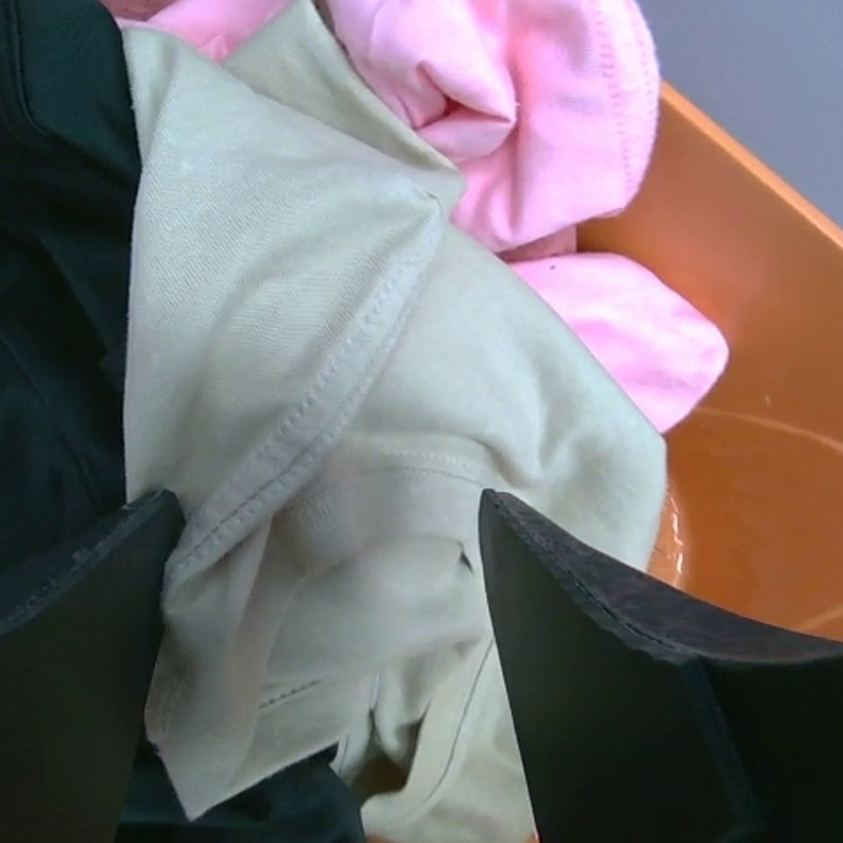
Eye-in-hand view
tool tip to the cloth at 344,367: 1.4 in
